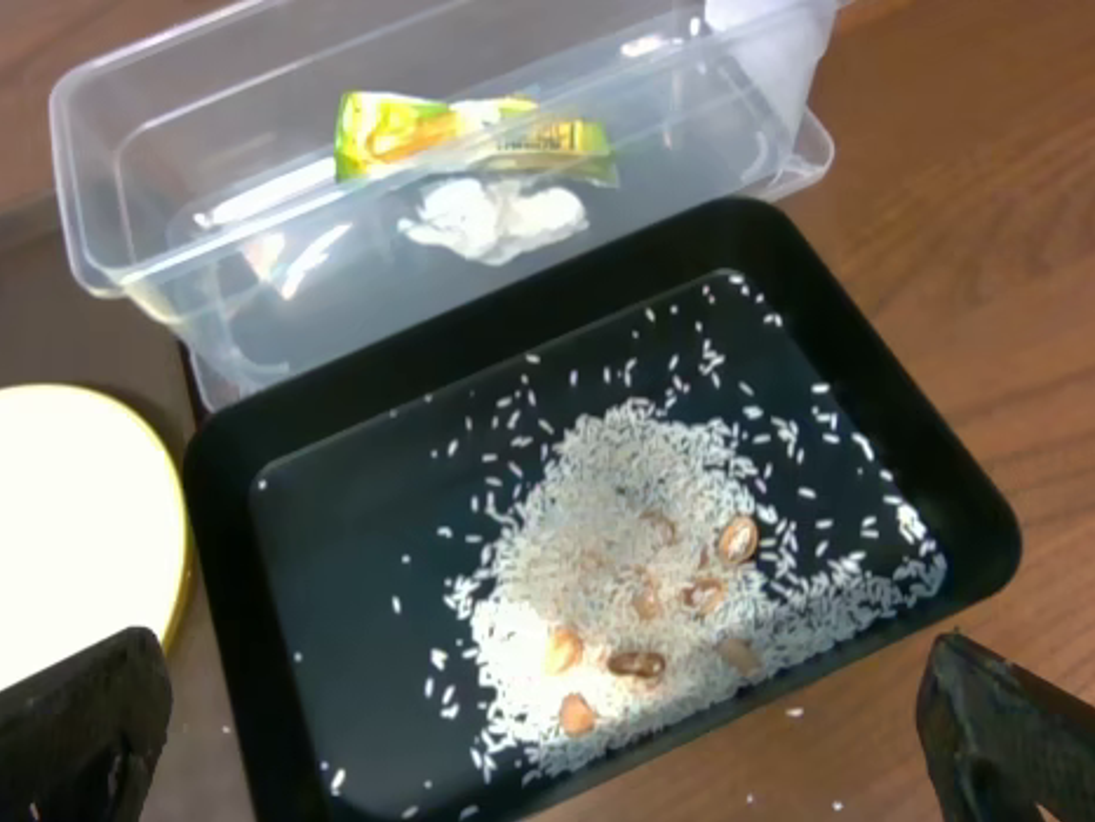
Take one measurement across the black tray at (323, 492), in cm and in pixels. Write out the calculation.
Real size ~ 27.1 cm
Edges: (229, 676), (908, 381)
Apparent size = sqrt((908 - 229)**2 + (676 - 381)**2) = 740 px
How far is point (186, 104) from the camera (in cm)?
33.8
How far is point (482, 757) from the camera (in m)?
0.274
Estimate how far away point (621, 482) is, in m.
0.311
